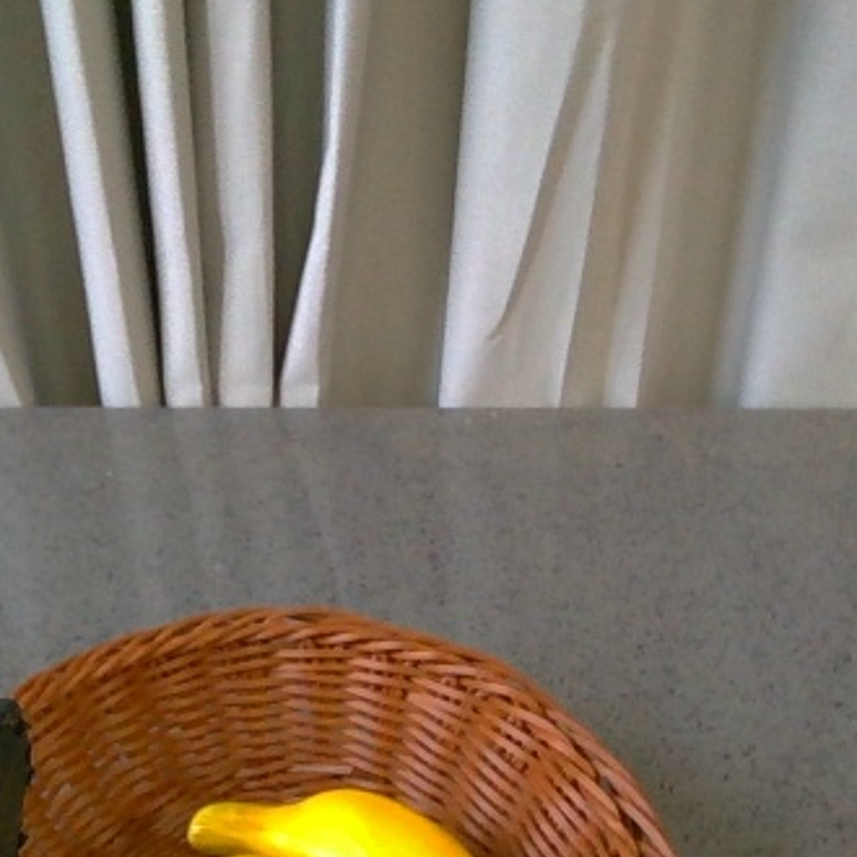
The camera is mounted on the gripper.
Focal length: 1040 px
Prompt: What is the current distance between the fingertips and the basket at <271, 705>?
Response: 28.5 cm.

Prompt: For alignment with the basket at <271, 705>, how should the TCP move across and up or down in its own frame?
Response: Left by 4.5 cm; down by 18.3 cm.

